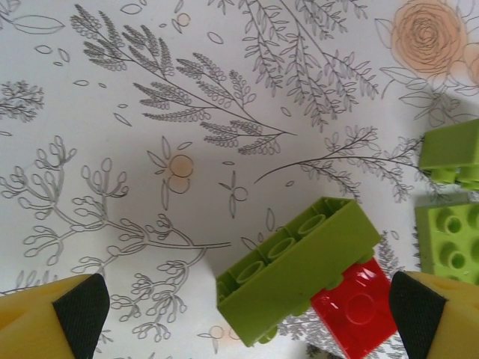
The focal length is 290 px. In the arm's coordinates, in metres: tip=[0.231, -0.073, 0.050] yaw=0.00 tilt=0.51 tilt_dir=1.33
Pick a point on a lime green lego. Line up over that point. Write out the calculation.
Lime green lego: at (272, 284)
Where the gripper would land: (241, 272)
Error right in the picture: about 0.010 m
Error up in the picture: about -0.003 m
Picture right, in the arm's axes = (cos(yaw), sin(yaw)) = (cos(0.00), sin(0.00)) = (1.000, 0.000)
Picture up, in the arm's axes = (-sin(yaw), cos(yaw)) = (0.000, 1.000)
Move = error right * picture right + error up * picture up = 0.010 * (1.000, 0.000) + (-0.003) * (0.000, 1.000) = (0.010, -0.003) m
New position = tip + move = (0.231, -0.073) + (0.010, -0.003) = (0.241, -0.076) m
Length of the move = sqrt(0.010^2 + (-0.003)^2) = 0.010 m
Lined up before moving (within 0.02 m)? 0.010 < 0.02, so yes
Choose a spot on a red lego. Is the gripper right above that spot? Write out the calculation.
Red lego: at (355, 312)
Where the gripper would land: (241, 272)
Error right in the picture: about 0.044 m
Error up in the picture: about -0.017 m
Picture right, in the arm's axes = (cos(yaw), sin(yaw)) = (cos(0.00), sin(0.00)) = (1.000, 0.000)
Picture up, in the arm's axes = (-sin(yaw), cos(yaw)) = (0.000, 1.000)
Move = error right * picture right + error up * picture up = 0.044 * (1.000, 0.000) + (-0.017) * (0.000, 1.000) = (0.044, -0.017) m
New position = tip + move = (0.231, -0.073) + (0.044, -0.017) = (0.275, -0.090) m
Length of the move = sqrt(0.044^2 + (-0.017)^2) = 0.047 m
Lined up (within 0.02 m)? 0.047 >= 0.02, so no
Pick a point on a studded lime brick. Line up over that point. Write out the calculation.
Studded lime brick: at (447, 228)
Where the gripper would land: (241, 272)
Error right in the picture: about 0.097 m
Error up in the picture: about 0.012 m
Picture right, in the arm's axes = (cos(yaw), sin(yaw)) = (cos(0.00), sin(0.00)) = (1.000, 0.000)
Picture up, in the arm's axes = (-sin(yaw), cos(yaw)) = (0.000, 1.000)
Move = error right * picture right + error up * picture up = 0.097 * (1.000, 0.000) + 0.012 * (0.000, 1.000) = (0.097, 0.012) m
New position = tip + move = (0.231, -0.073) + (0.097, 0.012) = (0.328, -0.061) m
Length of the move = sqrt(0.097^2 + 0.012^2) = 0.098 m
Lined up before moving (within 0.02 m)? 0.098 >= 0.02, so no
